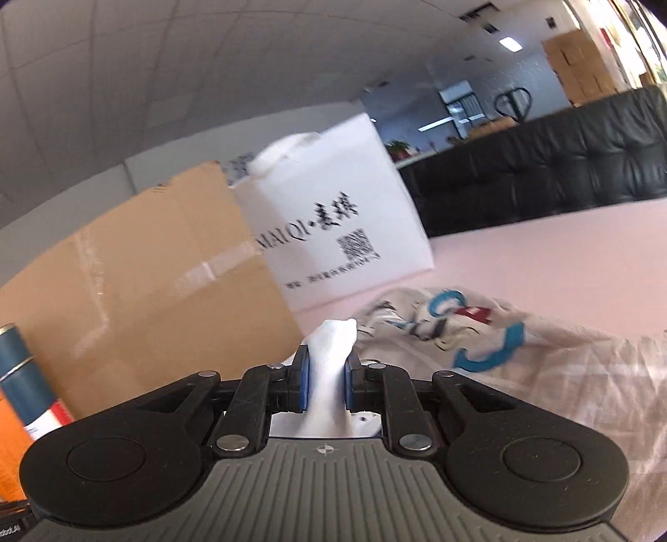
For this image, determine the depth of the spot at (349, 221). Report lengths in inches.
17.7
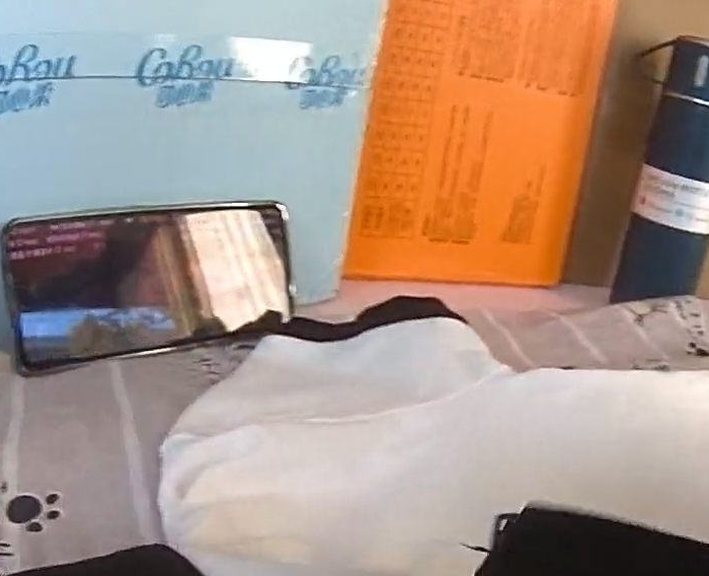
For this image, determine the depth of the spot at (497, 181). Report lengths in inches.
21.7
